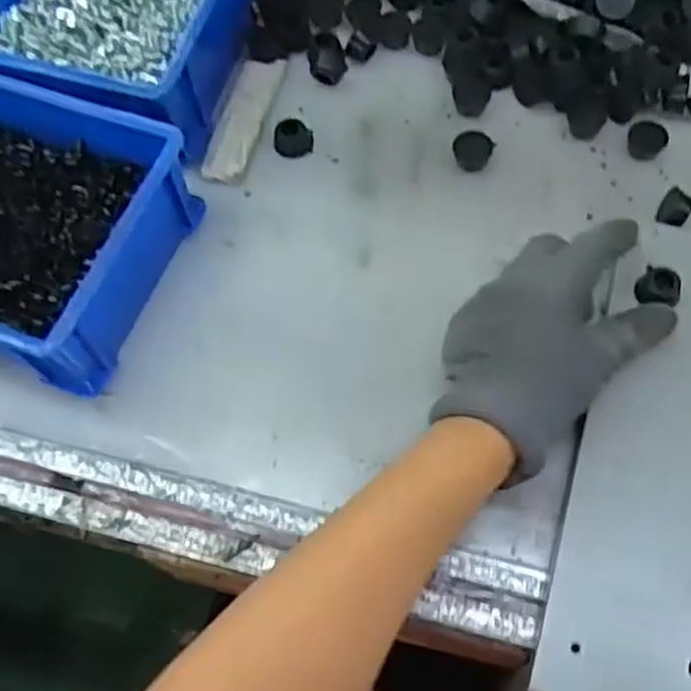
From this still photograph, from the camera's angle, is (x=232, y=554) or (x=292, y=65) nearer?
(x=232, y=554)

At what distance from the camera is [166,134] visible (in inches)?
17.19

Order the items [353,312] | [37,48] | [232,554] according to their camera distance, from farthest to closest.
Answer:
[37,48]
[353,312]
[232,554]

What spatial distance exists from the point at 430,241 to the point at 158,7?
232 millimetres

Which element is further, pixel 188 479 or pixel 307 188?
pixel 307 188

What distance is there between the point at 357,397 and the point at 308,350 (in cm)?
4.1

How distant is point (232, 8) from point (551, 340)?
308 millimetres

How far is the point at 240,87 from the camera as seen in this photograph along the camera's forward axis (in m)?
0.52

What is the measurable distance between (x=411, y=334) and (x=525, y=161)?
14.2 cm

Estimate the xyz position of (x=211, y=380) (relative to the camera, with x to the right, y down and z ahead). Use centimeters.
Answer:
(-7.4, 2.1, 43.9)

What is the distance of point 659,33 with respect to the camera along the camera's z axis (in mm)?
485

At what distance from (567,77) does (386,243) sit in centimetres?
15.7

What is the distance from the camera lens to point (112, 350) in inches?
17.37

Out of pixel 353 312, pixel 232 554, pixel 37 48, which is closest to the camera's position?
pixel 232 554

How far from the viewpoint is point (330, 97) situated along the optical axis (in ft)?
1.70

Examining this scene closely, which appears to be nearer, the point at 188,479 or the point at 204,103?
the point at 188,479

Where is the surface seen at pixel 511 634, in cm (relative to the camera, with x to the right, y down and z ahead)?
(8.2, 14.3, 35.8)

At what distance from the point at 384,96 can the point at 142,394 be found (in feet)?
0.81

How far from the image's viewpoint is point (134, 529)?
40.2 cm

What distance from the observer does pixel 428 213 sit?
0.47m

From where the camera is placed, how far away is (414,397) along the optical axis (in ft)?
1.37

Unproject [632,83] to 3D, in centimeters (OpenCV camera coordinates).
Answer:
(17.9, -16.2, 47.5)

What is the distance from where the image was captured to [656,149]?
0.47m
